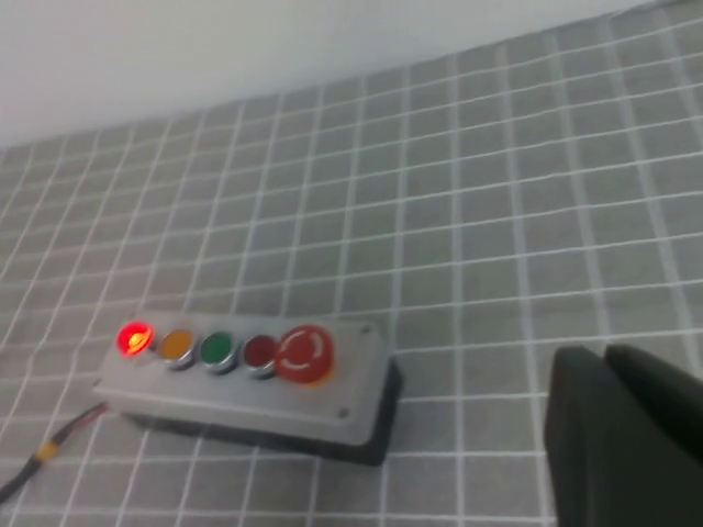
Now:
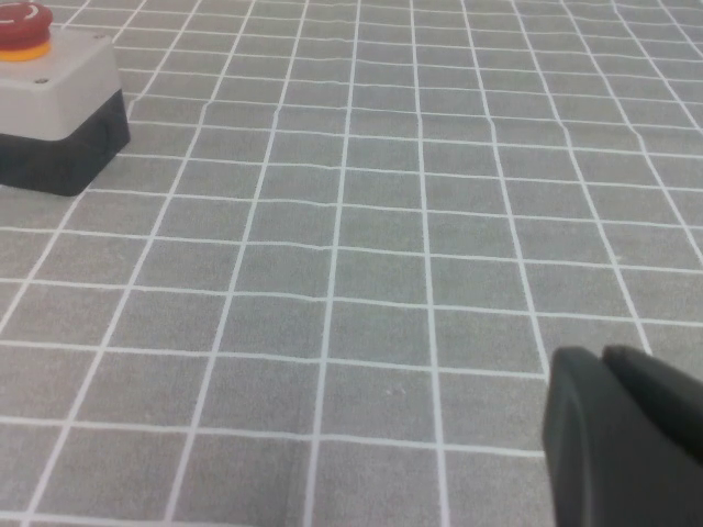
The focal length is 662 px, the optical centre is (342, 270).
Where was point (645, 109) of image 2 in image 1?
out of view
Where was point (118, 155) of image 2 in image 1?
[399, 401]
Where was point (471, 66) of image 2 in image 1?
out of view
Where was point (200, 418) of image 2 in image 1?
out of view
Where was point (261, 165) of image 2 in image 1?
[531, 396]
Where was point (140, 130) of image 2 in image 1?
[407, 362]
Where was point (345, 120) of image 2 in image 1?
[600, 309]
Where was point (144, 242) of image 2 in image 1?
[456, 523]
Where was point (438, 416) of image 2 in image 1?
out of view
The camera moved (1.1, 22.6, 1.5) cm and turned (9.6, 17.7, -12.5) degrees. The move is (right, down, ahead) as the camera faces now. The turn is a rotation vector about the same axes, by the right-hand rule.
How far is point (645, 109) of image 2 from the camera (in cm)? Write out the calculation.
In image 1: out of view, so can't triangulate
Estimated depth ≈ 47.3 cm
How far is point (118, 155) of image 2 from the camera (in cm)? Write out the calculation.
In image 1: (399, 401)
Lens distortion: small
Corrected for the turn = (399, 401) rotated by (-9.6, -17.7, 12.5) degrees = (145, 514)
Shift in y = 514 - 155 = 359 px
Pixels from centre = 514 - 270 = 244 px
Depth = (focal length * move down - pixels from centre * move ahead) / shift = (662 * 22.6 - 244 * 1.5) / 359 = (14961.2 - 366) / 359 = 14595.2 / 359 = 40.7 cm
